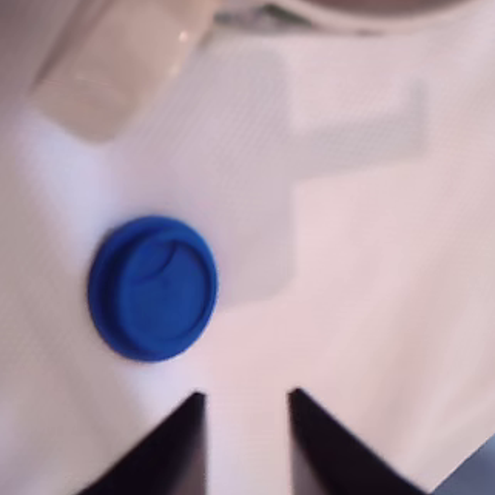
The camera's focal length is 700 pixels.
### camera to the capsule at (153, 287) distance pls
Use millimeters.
211

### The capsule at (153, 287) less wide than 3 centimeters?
Nope.

